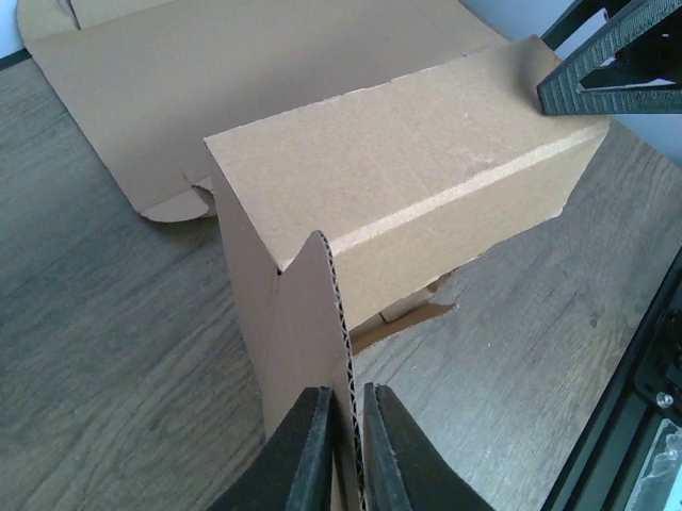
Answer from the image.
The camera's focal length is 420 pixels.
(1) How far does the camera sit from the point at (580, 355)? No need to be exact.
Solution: I'd estimate 44 cm.
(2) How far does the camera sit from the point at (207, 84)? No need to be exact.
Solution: I'd estimate 49 cm.
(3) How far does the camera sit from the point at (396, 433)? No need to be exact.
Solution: I'd estimate 7 cm.
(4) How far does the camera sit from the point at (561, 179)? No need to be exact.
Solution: I'd estimate 21 cm.
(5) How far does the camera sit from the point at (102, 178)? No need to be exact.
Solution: I'd estimate 42 cm.
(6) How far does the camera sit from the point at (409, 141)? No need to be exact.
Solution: I'd estimate 17 cm.
